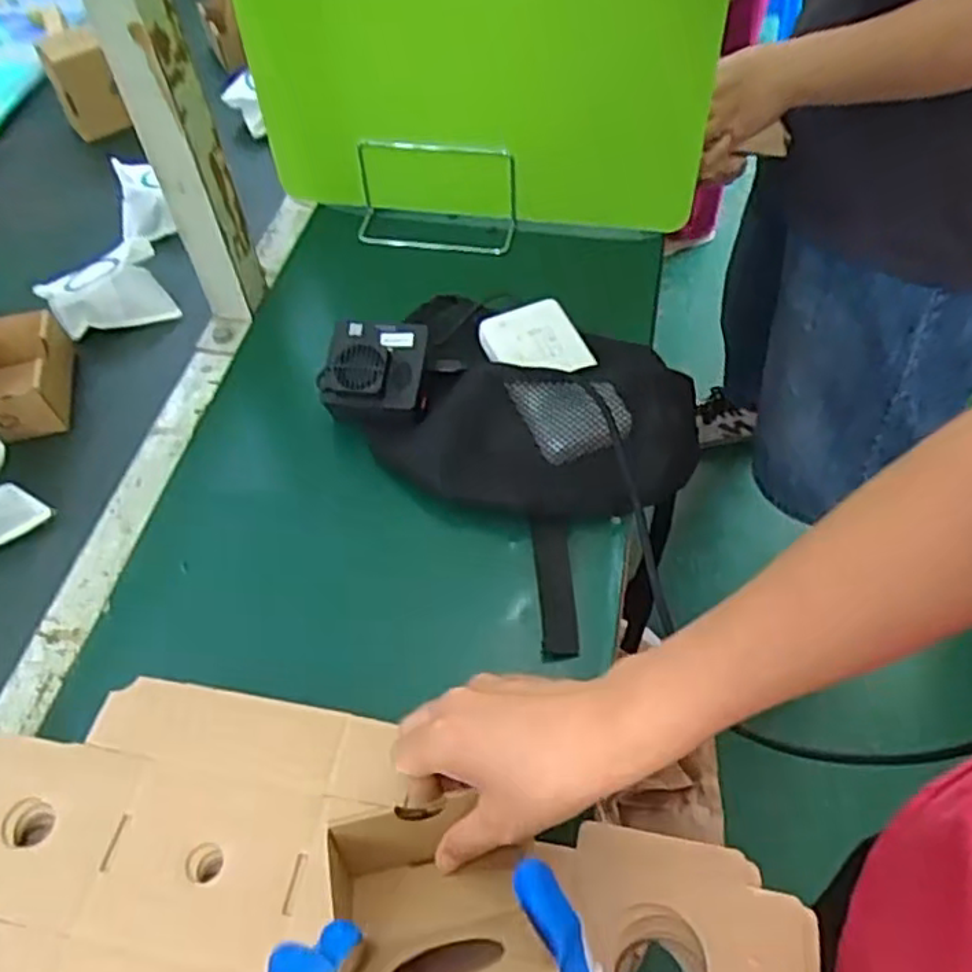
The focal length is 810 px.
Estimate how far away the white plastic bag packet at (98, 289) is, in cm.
77.6
